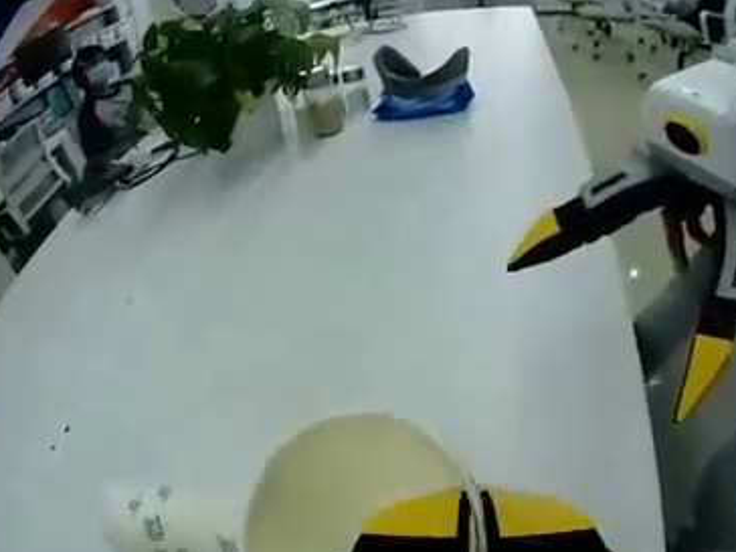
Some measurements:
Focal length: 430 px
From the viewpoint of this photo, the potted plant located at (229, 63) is 23.4 inches away.
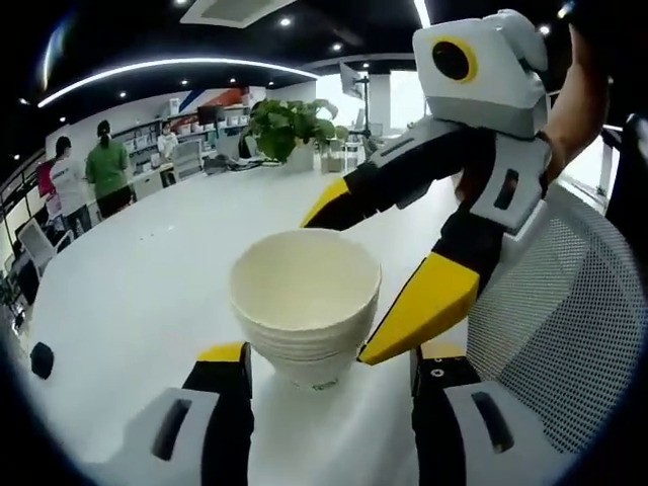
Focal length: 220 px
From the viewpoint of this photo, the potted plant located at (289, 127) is 24.7 inches away.
